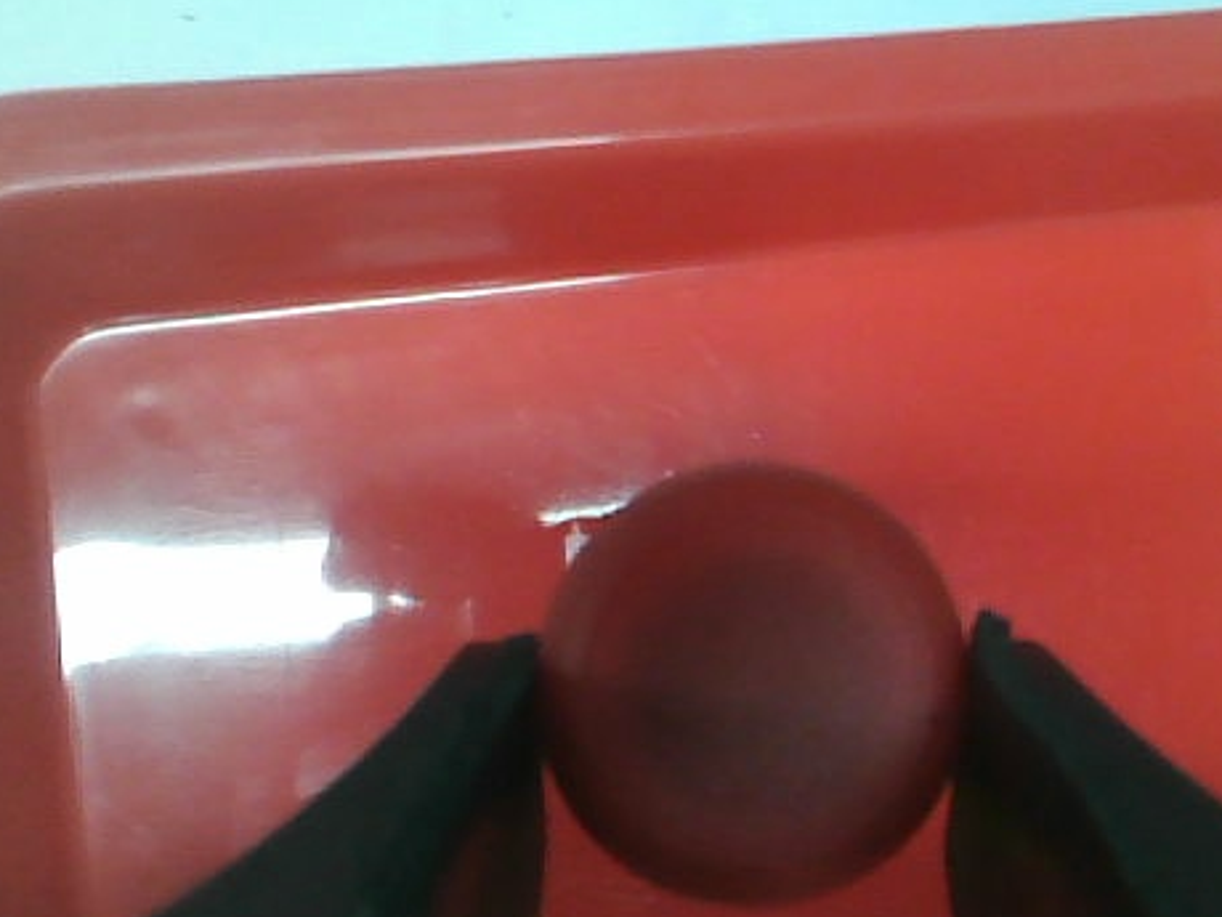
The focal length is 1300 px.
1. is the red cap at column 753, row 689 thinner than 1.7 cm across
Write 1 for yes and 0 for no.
0
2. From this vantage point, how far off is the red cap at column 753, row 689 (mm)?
112 mm
